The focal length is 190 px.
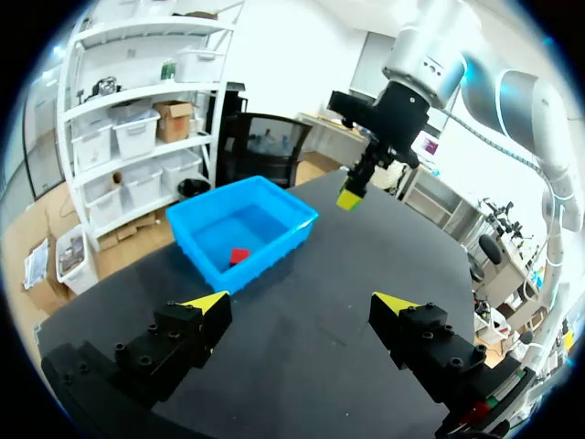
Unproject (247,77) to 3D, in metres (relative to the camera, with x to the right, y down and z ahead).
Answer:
(-0.578, -1.583, 1.587)

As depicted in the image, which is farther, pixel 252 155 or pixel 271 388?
pixel 252 155

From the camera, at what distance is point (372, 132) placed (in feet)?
0.646

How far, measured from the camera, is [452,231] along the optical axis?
7.563 feet

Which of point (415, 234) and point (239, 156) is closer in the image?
point (415, 234)

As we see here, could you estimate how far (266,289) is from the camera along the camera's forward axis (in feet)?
0.958

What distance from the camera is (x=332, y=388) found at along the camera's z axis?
18.7 centimetres

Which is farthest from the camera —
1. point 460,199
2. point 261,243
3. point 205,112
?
point 460,199

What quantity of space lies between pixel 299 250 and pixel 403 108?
306 millimetres

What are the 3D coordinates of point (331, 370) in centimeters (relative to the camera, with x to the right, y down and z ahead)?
(4.3, 20.5, 20.9)

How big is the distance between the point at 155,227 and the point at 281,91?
2.145 metres

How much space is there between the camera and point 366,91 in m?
2.824

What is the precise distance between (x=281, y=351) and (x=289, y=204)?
272mm

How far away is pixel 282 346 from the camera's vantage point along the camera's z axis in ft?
0.741

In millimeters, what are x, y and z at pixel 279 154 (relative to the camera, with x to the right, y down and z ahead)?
(-138, -447, 1181)

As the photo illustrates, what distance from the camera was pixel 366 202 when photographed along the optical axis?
63.8 centimetres

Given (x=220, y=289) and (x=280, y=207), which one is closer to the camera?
(x=220, y=289)

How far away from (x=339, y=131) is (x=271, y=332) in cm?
252.7

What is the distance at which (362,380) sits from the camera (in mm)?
202

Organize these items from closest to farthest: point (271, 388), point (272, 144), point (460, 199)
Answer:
point (271, 388) → point (272, 144) → point (460, 199)

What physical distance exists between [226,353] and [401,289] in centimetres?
36.2

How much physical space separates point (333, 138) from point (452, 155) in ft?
6.785

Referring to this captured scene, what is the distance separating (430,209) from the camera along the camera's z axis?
2.462 m
